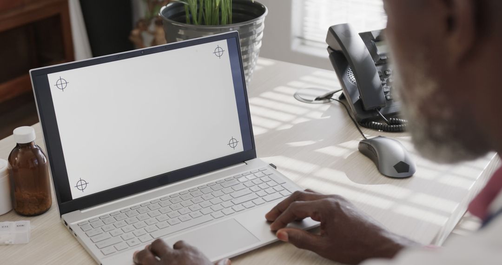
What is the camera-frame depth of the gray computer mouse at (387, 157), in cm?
186.2
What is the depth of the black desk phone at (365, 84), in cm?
205.2
